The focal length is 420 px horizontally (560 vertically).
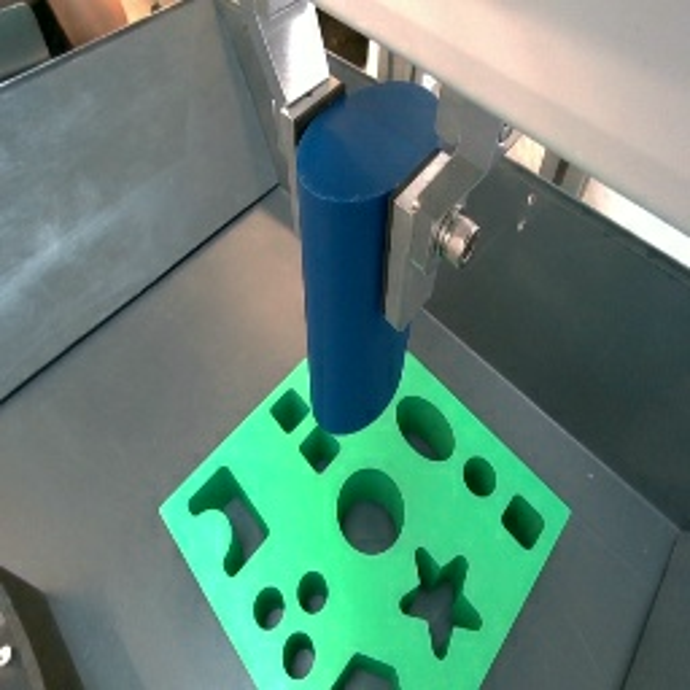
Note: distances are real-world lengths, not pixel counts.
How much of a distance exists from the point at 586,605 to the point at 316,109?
368mm

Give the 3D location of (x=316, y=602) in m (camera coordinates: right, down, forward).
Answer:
(-0.016, 0.152, 0.328)

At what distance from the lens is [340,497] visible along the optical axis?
0.34m

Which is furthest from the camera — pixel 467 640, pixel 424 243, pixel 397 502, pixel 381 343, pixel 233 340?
pixel 233 340

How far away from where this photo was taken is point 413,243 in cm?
11.1

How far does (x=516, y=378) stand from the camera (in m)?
0.43

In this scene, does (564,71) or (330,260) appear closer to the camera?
(564,71)

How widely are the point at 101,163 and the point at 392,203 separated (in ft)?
1.53

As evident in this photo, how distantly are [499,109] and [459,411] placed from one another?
0.31 meters

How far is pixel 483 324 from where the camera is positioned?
0.44 meters

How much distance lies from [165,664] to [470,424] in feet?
0.93

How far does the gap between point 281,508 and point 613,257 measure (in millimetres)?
300

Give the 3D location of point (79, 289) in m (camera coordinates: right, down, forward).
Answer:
(-0.285, -0.046, 0.462)

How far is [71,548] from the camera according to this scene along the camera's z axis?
364 mm

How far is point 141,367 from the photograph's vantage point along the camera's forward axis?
453mm

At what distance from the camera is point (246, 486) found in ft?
1.11

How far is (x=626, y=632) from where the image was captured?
0.33 meters

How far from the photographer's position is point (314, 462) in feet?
1.28

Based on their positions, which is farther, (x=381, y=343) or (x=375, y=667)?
(x=375, y=667)

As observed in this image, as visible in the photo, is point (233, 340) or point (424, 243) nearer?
point (424, 243)

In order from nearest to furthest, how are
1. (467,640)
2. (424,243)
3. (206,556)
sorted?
(424,243), (467,640), (206,556)

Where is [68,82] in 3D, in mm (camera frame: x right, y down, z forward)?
(-282, -207, 438)

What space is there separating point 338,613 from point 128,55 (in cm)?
48.5
